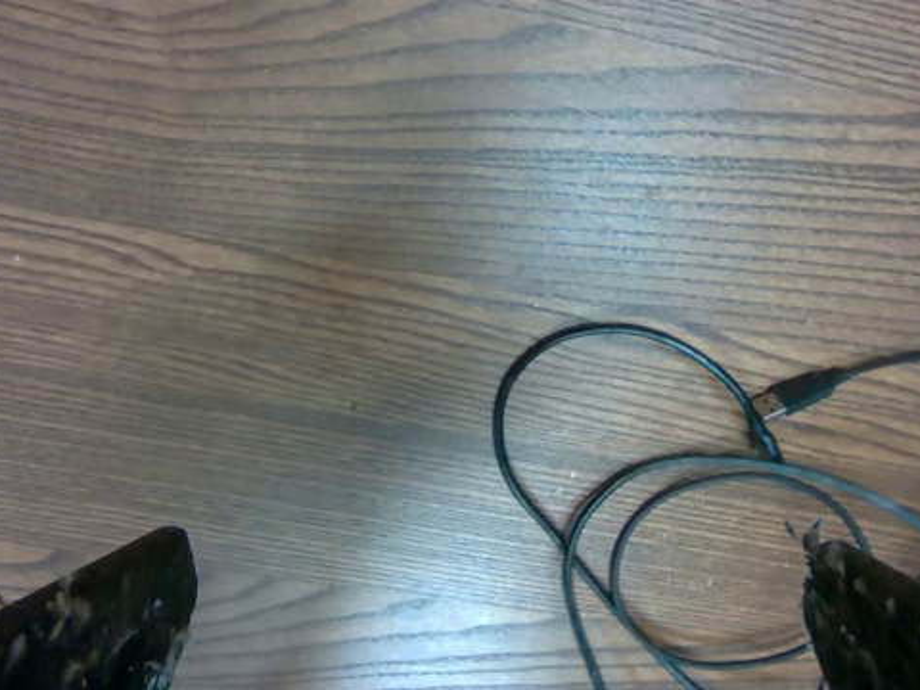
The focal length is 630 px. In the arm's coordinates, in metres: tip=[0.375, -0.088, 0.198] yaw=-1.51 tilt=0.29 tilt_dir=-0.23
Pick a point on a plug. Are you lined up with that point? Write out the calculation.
Plug: at (798, 395)
Where the gripper would land: (472, 342)
Offset right in the picture ≈ 0.159 m
Offset up in the picture ≈ -0.026 m
Picture right, in the arm's axes = (cos(yaw), sin(yaw)) = (cos(-1.51), sin(-1.51)) = (0.061, -0.998)
Picture up, in the arm's axes = (-sin(yaw), cos(yaw)) = (0.998, 0.061)
Move = offset right · picture right + offset up · picture up = 0.159 · (0.061, -0.998) + (-0.026) · (0.998, 0.061) = (-0.016, -0.160) m
Target = tip + move = (0.375, -0.088) + (-0.016, -0.160) = (0.359, -0.248) m
Length of the move = √((-0.016)² + (-0.160)²) = 0.161 m
Lined up (within 0.02 m)? 0.161 ≥ 0.02, so no
